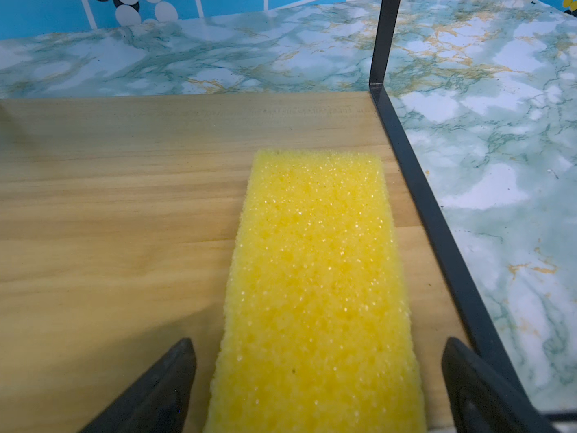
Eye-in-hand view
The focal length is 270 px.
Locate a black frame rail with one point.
(429, 204)
